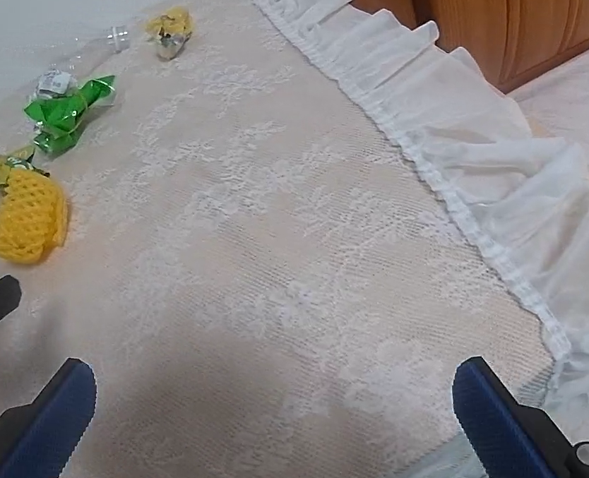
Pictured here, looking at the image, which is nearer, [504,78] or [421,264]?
[421,264]

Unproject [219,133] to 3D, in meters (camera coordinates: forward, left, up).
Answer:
(0.336, 0.059, 0.084)

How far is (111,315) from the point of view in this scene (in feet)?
0.88

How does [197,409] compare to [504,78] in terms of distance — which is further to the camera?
[504,78]

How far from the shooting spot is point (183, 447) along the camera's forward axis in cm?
21.1

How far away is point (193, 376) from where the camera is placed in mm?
233

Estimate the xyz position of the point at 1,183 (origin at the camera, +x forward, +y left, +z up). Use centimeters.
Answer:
(33.9, 27.3, 5.2)

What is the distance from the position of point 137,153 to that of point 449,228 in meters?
0.26

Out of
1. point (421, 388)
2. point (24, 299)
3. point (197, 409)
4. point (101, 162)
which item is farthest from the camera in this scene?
point (101, 162)

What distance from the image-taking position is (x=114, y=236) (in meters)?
0.30

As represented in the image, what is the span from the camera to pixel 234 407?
8.58 inches

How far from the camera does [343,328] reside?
0.23m

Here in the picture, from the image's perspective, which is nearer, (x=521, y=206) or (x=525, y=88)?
(x=521, y=206)

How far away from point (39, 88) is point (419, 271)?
399 millimetres

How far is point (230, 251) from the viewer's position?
27.2 centimetres

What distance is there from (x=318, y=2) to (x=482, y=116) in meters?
0.23

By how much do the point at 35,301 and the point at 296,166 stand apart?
0.735 ft

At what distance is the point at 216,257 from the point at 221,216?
0.03 meters

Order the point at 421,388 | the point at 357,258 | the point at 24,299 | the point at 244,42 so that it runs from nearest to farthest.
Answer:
the point at 421,388, the point at 357,258, the point at 24,299, the point at 244,42

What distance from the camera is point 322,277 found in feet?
0.81

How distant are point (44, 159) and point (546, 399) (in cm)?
47.3

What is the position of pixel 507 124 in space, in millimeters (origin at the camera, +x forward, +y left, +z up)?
(258, -142, 76)

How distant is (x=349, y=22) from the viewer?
379mm
